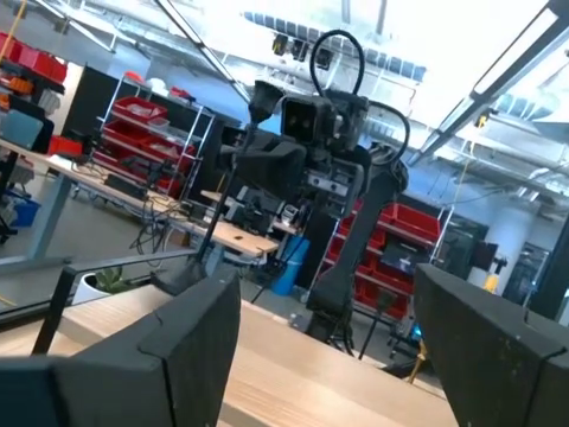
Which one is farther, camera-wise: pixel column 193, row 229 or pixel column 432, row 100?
My answer is pixel column 432, row 100.

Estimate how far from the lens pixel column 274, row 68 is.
I'd say 4.54 m.

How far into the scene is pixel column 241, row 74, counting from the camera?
That's 4.68 m.

